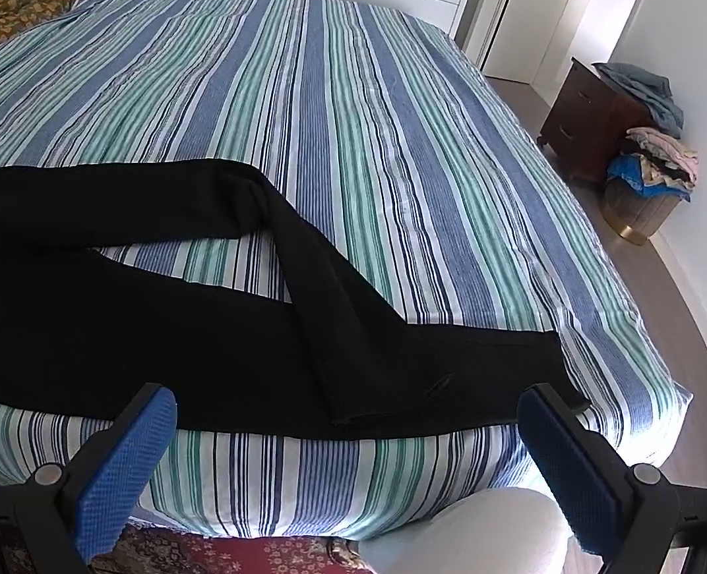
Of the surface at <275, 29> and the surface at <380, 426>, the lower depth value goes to the surface at <380, 426>.
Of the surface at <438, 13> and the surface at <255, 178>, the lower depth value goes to the surface at <255, 178>.
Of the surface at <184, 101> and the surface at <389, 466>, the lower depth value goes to the surface at <389, 466>.
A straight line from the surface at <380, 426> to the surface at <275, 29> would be 113.9 centimetres long.
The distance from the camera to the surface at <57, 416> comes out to 28.2 centimetres.
